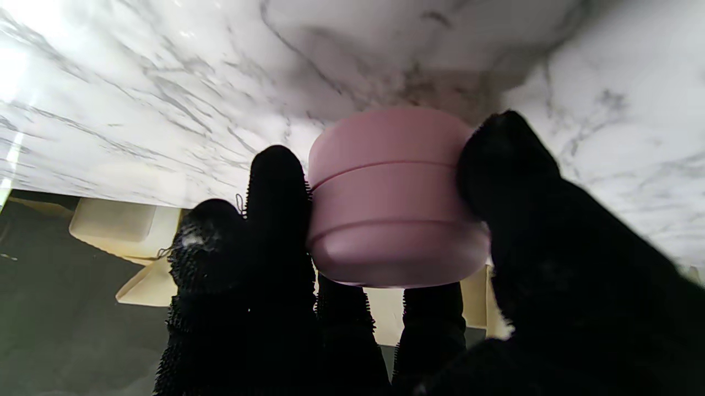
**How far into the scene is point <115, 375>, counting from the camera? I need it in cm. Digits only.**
39.4

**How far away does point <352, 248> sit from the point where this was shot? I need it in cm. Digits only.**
8.7

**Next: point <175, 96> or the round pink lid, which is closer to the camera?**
round pink lid

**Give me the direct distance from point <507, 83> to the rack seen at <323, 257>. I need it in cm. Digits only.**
can't see any rack

